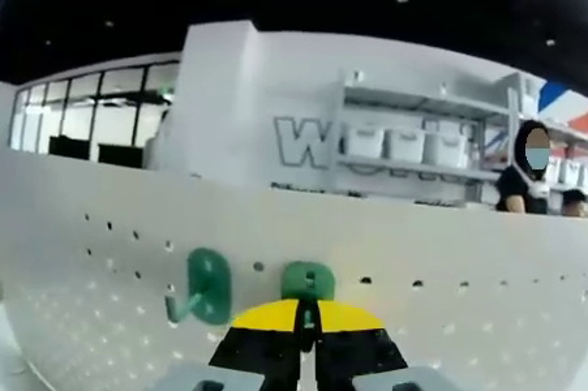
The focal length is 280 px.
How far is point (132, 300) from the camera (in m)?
0.138
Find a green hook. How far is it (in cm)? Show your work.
Position in the image: (309, 284)
Opposite edges: (280, 280), (334, 280)
Size in pixels = 334 - 280 = 54 px
Physical size ≈ 2.5 cm
Depth = focal length × physical size / size in pixels = 280 × 2.5 / 54 = 13.0 cm
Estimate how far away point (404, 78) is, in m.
2.467
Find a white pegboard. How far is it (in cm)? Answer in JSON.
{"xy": [472, 330], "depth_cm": 11.3}
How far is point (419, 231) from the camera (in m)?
0.117
